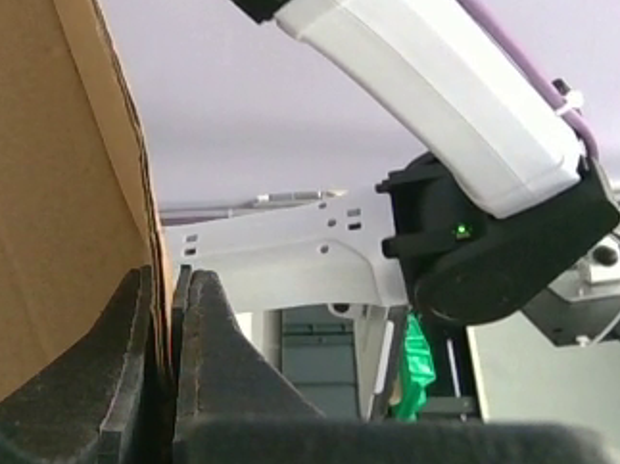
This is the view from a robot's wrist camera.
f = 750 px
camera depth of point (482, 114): 36.1 cm
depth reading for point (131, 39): 71.5 cm
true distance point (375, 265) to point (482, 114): 12.4 cm
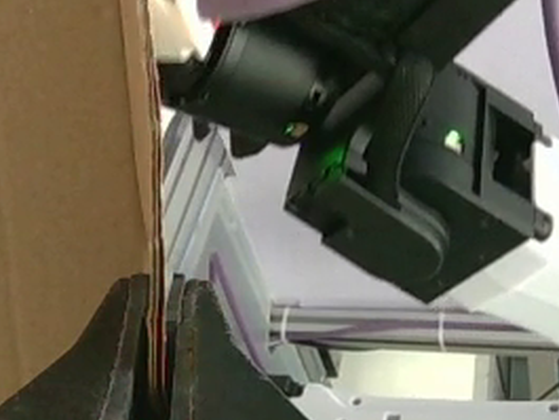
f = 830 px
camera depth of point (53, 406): 8.5 cm
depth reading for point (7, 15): 14.1 cm
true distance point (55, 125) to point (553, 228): 21.1 cm
